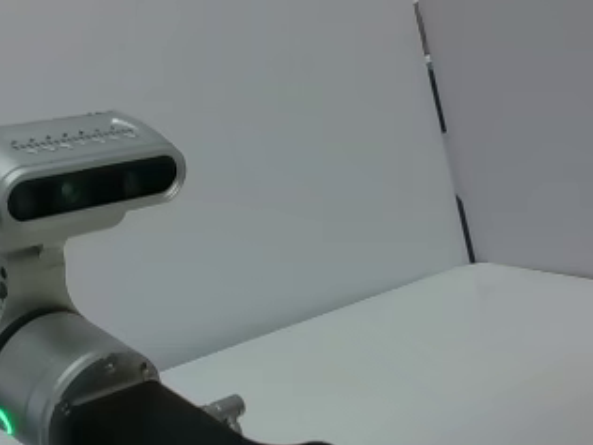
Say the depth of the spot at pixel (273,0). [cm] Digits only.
92.5
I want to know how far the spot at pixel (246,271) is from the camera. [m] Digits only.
0.945
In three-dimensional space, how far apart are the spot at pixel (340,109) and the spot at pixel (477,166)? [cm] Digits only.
12.4
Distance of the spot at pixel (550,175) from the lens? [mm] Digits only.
883
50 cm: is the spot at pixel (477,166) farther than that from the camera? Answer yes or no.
yes
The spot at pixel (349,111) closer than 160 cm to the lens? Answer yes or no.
yes
